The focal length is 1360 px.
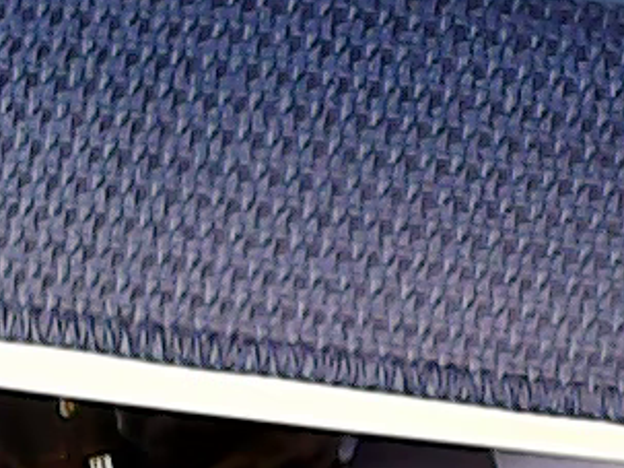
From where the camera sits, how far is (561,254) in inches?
9.25

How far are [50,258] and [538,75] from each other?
92 mm

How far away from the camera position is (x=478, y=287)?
0.778ft

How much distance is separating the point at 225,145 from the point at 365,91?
0.086 ft

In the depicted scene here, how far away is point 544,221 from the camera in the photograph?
234 mm

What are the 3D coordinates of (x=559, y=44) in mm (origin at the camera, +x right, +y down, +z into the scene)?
(42, -33, 231)

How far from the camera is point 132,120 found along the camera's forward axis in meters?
0.240

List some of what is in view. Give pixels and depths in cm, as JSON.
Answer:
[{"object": "blue fabric panel", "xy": [404, 186], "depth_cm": 23.6}]

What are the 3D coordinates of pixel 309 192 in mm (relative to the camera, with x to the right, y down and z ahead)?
(0, -7, 238)

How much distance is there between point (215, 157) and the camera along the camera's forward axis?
23.9 centimetres

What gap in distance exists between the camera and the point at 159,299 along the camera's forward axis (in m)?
0.244

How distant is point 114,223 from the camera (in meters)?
0.243

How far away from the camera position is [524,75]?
0.232m

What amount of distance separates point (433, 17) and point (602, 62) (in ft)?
0.099

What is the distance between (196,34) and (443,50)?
0.043m
